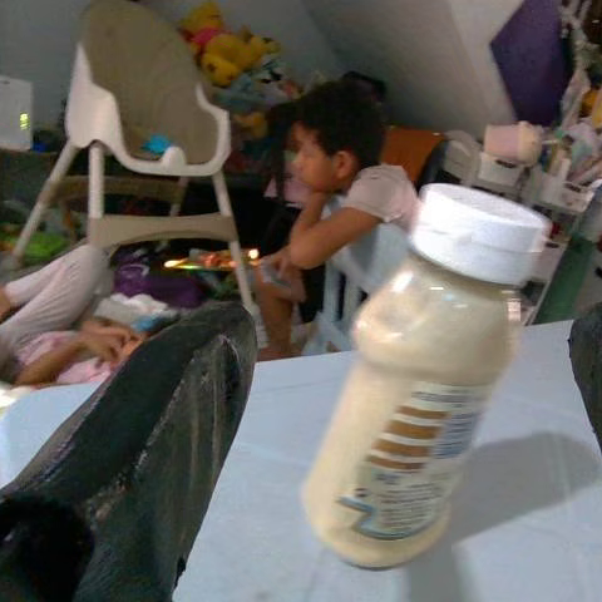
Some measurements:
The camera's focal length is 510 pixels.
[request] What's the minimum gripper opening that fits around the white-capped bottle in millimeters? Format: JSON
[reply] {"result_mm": 48}
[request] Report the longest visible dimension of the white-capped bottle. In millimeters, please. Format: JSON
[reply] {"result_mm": 144}
